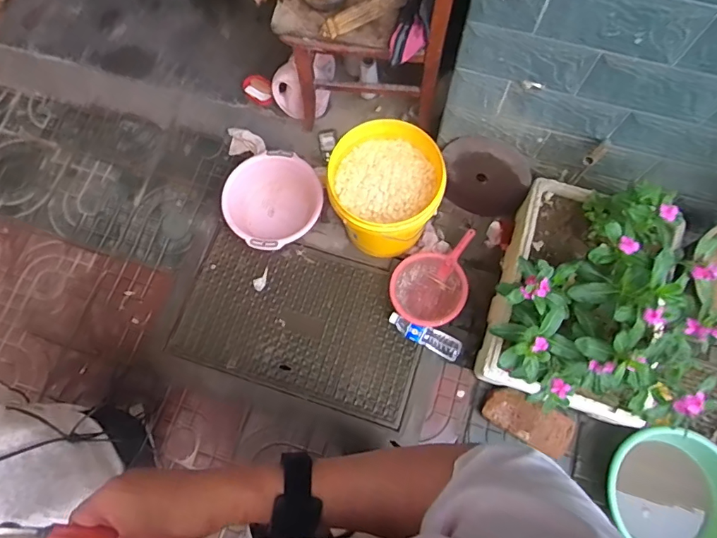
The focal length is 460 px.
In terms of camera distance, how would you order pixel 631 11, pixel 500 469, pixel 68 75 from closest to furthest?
1. pixel 500 469
2. pixel 631 11
3. pixel 68 75

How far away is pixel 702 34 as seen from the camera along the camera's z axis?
0.79 metres

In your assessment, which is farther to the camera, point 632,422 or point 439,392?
point 439,392

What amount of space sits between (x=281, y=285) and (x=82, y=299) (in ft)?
2.09

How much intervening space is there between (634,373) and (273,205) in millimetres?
1107

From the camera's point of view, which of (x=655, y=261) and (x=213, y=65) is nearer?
(x=655, y=261)

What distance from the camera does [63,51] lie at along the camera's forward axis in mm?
1662

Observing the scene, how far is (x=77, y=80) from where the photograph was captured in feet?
5.40

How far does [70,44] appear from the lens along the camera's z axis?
1.66 m

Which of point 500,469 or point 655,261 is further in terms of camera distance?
point 655,261

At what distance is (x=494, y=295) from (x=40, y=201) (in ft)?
5.03

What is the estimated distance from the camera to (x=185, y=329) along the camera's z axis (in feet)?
4.71

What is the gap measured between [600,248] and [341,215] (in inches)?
24.13

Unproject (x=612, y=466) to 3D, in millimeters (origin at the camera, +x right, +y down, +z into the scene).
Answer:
(588, 457, 1066)

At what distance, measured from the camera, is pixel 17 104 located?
1.64 meters

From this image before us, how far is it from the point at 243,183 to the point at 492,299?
85.6cm

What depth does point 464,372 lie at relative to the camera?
1.32 m

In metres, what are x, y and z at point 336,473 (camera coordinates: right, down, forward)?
(-0.017, 0.163, 0.366)

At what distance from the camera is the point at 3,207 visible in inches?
61.47

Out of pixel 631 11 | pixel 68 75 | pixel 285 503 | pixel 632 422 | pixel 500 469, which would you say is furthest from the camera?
pixel 68 75

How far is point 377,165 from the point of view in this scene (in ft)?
4.05

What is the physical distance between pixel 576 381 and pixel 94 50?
187.3 centimetres

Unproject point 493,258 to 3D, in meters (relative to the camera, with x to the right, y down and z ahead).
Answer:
(0.407, -0.031, 1.384)
